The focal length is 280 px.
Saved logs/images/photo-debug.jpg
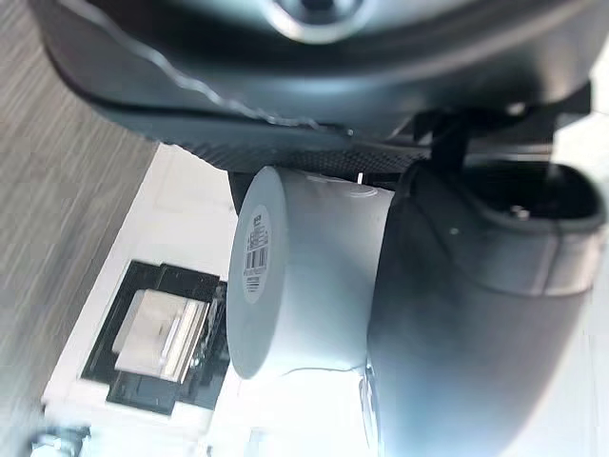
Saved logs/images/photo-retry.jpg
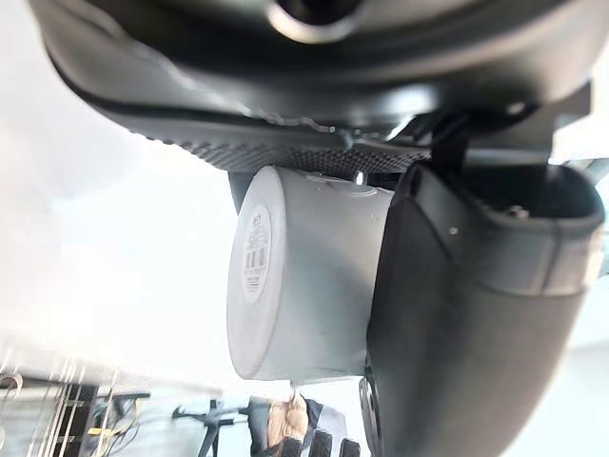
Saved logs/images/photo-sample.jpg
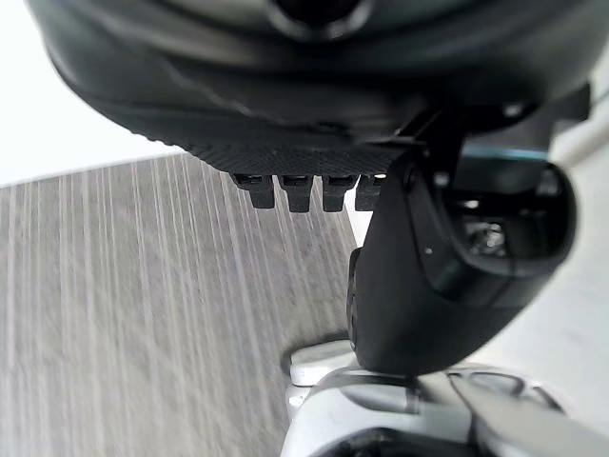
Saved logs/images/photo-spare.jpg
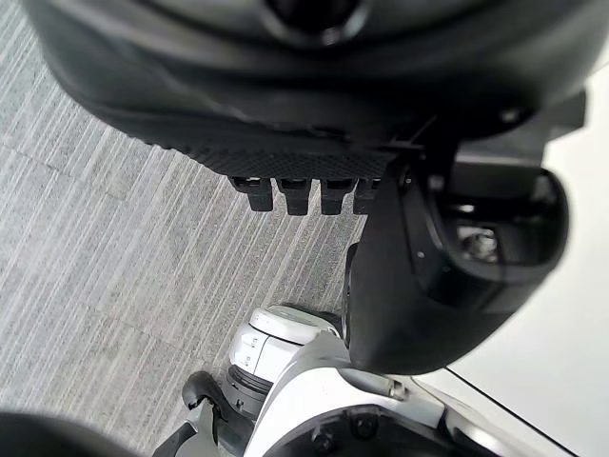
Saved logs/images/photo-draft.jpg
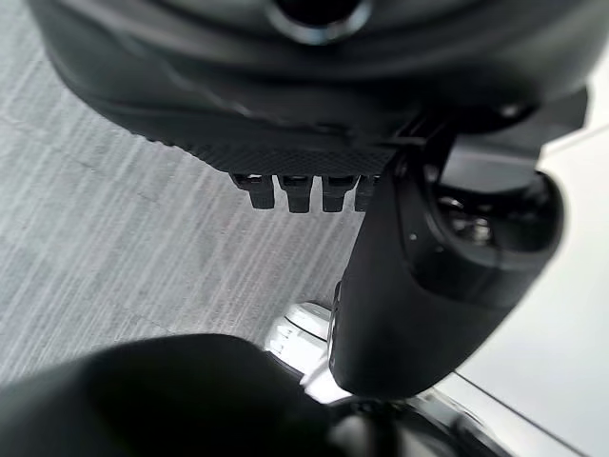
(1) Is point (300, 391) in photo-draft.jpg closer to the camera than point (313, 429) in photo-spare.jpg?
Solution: yes
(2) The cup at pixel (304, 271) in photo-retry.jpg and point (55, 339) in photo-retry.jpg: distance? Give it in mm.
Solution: 158
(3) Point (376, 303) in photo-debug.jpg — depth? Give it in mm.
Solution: 67
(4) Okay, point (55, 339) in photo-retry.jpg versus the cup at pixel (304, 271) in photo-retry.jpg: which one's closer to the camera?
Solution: cup at pixel (304, 271) in photo-retry.jpg
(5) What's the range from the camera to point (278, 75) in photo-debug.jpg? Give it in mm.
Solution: 41
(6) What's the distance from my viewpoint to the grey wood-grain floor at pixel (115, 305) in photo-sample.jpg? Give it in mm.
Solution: 570
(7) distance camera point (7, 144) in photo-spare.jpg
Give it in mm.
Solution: 568
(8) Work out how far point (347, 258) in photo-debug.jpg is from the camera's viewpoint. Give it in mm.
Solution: 76
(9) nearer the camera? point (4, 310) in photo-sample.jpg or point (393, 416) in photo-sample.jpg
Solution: point (393, 416) in photo-sample.jpg
